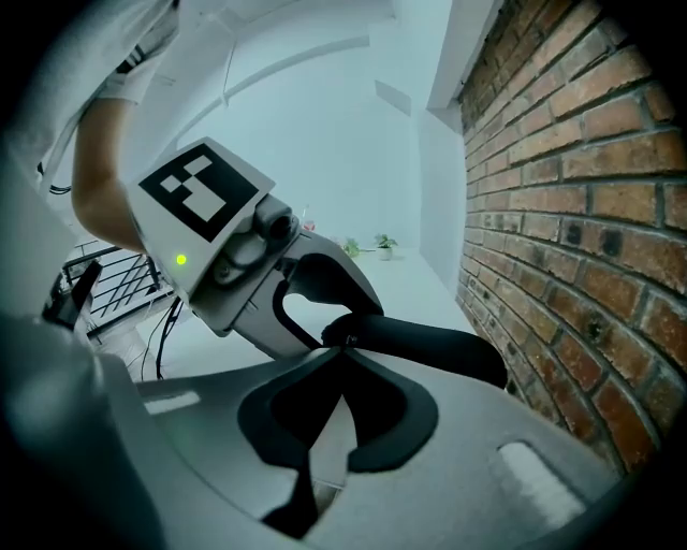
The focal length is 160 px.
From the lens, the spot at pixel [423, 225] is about 0.643m away.
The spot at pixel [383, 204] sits 0.686m from the camera.
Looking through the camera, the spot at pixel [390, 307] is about 0.273m away.
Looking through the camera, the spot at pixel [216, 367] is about 0.152m away.
